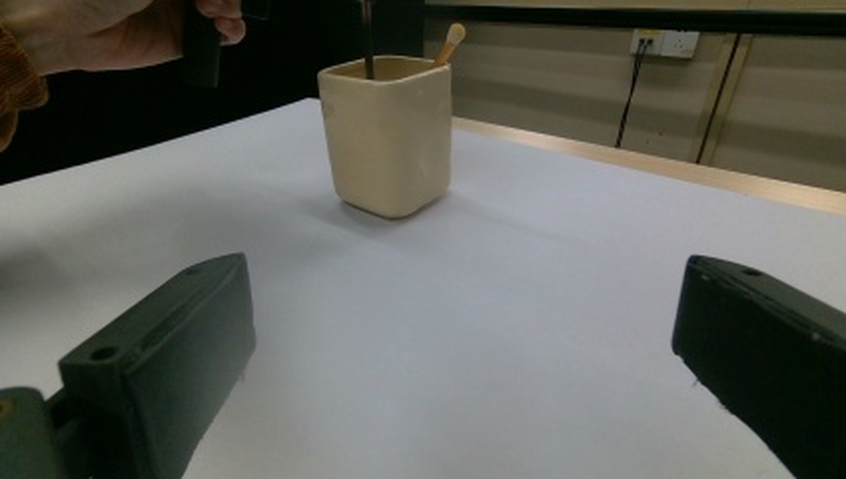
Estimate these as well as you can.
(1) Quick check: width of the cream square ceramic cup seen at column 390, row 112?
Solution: Probably around 9.7 cm.
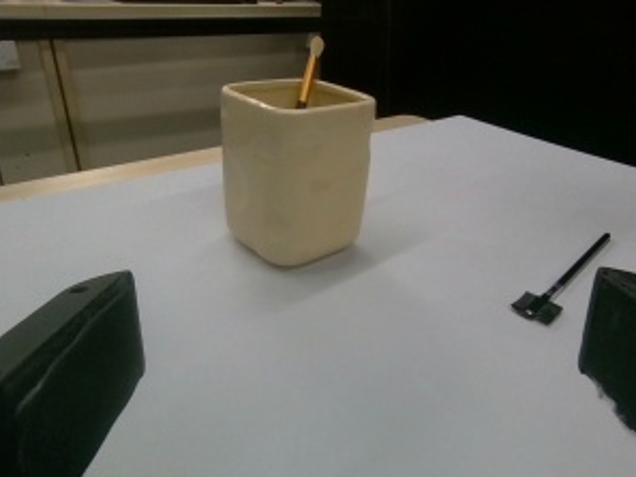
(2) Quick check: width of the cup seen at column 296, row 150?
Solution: Probably around 9.7 cm.
